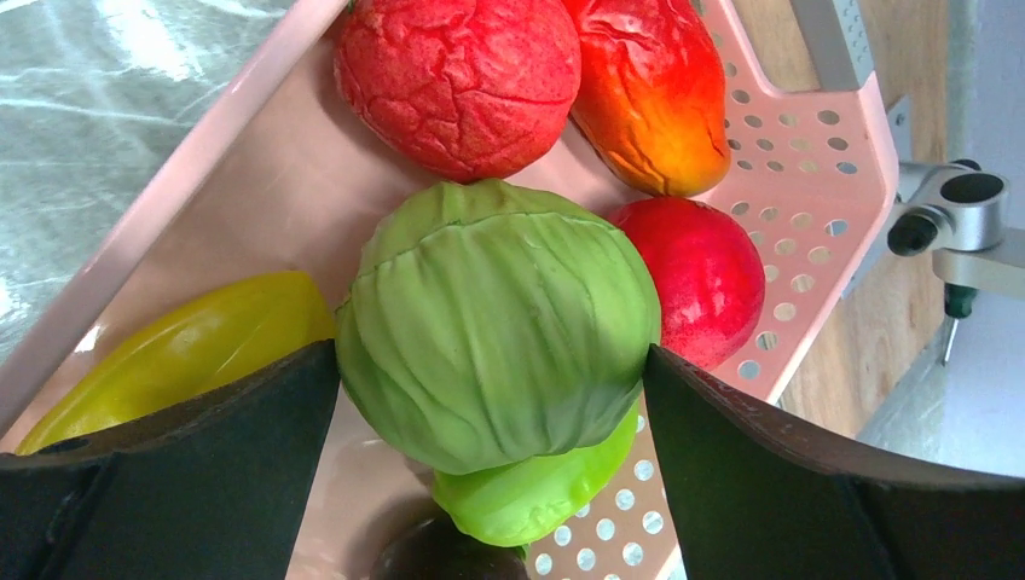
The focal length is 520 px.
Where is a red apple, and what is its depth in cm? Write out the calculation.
Position in the image: (695, 247)
Opposite edges: (665, 197), (733, 353)
Size in the image = √((733 - 665)² + (353 - 197)²) = 170 px
Real size ≈ 6.6 cm
Depth = focal length × real size / size in the image = 520 × 6.6 / 170 = 20.2 cm
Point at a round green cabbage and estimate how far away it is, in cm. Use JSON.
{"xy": [499, 313], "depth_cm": 11.4}
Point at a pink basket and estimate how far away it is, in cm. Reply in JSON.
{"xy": [805, 190], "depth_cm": 22.6}
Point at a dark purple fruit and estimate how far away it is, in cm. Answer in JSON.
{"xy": [432, 555], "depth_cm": 19.1}
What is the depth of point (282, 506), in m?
0.11
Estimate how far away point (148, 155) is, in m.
0.14
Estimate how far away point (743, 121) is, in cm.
21.7
